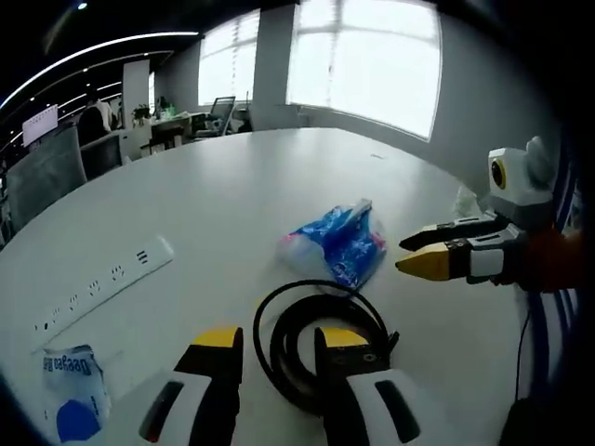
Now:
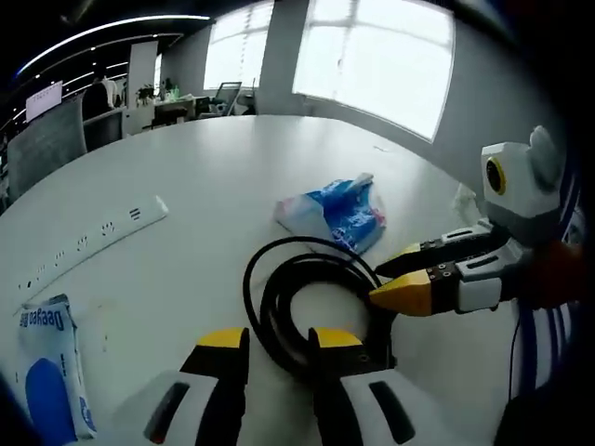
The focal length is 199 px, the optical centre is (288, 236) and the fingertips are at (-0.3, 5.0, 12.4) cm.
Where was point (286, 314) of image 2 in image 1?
[294, 354]
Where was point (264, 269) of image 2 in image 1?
[271, 312]
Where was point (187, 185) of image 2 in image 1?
[189, 221]
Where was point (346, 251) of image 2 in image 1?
[347, 289]
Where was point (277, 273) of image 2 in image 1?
[284, 316]
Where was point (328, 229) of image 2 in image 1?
[329, 268]
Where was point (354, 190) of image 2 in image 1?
[353, 220]
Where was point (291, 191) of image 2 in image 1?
[292, 221]
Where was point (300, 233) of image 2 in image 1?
[303, 275]
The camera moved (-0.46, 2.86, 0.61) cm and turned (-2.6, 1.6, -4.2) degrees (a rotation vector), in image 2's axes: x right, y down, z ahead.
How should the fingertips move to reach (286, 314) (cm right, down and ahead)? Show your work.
Same point in image 1: (294, 354)
Lens distortion: too large to triangulate
Depth ~ 14.1 cm
Right of the camera ~ -0.1 cm
Down from the camera ~ 5.9 cm
Offset = (right, down, depth) - fingertips = (-0.1, 5.9, 14.1) - (-0.3, 5.0, 12.4) = (0.2, 0.9, 1.7) cm
Between the fingers? no
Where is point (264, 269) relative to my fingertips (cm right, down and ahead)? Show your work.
Same point in image 1: (271, 312)
Lens distortion: too large to triangulate
Depth ~ 17.2 cm
Right of the camera = (x - centre x) * depth / focal length = (264 - 288) * 17.2 / 199 = -2.1 cm
Down from the camera = (y - centre y) * depth / focal length = (269 - 236) * 17.2 / 199 = 2.9 cm
Offset = (right, down, depth) - fingertips = (-2.1, 2.9, 17.2) - (-0.3, 5.0, 12.4) = (-1.8, -2.1, 4.8) cm
Between the fingers? no
